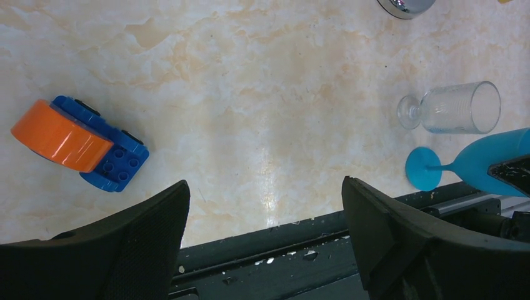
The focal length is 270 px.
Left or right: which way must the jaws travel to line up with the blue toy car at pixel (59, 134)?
My answer: left.
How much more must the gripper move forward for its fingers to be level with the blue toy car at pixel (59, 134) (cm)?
Roughly 5.7 cm ahead of the tips.
